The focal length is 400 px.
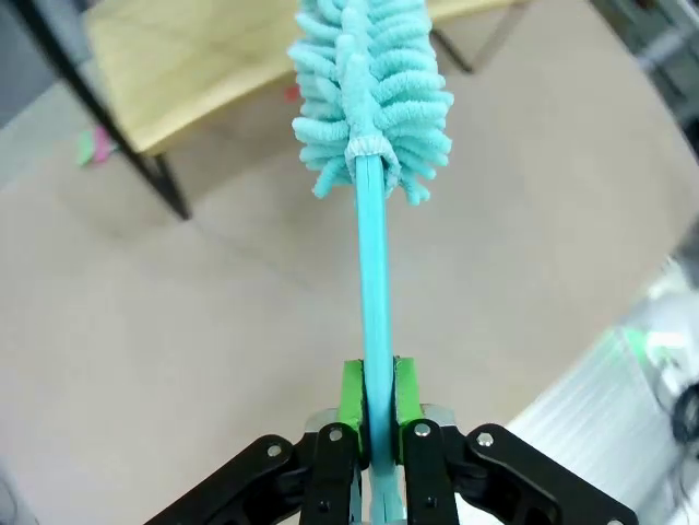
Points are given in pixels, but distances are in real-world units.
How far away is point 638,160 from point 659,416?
0.52 metres

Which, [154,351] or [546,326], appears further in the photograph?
[546,326]

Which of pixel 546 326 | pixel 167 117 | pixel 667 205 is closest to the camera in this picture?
pixel 167 117

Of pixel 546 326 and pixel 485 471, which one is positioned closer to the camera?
pixel 485 471

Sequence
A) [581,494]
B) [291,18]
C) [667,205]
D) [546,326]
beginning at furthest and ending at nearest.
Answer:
[667,205] → [546,326] → [291,18] → [581,494]

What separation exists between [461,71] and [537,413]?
1.748 ft

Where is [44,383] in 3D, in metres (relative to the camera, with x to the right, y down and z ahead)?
(-0.361, 0.133, 0.346)

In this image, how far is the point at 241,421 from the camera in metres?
0.38

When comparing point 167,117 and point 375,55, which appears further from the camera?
point 167,117

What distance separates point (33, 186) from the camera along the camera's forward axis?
379mm

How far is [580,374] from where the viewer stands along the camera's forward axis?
0.59 metres

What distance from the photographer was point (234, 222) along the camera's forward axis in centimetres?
40.8

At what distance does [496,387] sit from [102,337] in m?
0.45

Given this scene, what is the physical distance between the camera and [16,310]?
353 mm

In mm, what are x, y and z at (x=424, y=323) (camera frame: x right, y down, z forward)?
(75, 58, 420)

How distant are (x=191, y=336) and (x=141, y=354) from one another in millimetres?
62

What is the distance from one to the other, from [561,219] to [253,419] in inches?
17.35

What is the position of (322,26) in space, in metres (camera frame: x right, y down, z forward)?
(-0.012, -0.091, 0.130)

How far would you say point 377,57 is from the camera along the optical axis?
129mm

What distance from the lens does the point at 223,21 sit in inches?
10.66

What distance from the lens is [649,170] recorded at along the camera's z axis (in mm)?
510

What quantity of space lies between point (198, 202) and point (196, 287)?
0.09 m

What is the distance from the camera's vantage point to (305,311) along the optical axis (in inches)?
15.91
